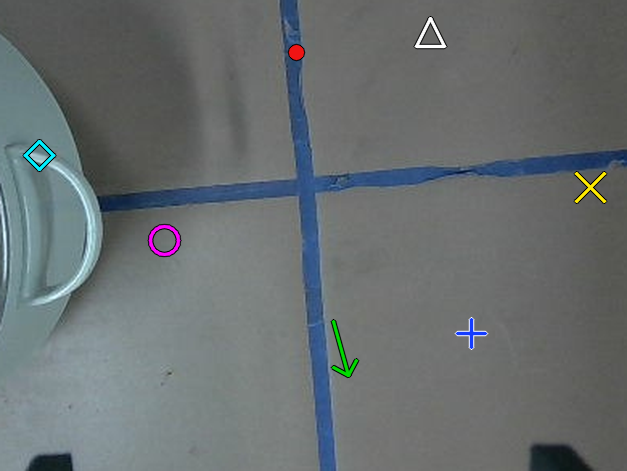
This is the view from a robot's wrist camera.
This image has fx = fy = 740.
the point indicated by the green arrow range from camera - 458 mm
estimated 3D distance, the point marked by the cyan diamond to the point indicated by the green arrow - 232 mm
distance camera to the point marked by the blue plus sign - 454 mm
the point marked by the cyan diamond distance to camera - 318 mm
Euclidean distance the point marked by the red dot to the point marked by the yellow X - 185 mm
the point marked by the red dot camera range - 422 mm
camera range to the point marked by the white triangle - 420 mm
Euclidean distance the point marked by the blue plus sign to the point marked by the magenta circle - 191 mm
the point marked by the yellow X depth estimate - 438 mm
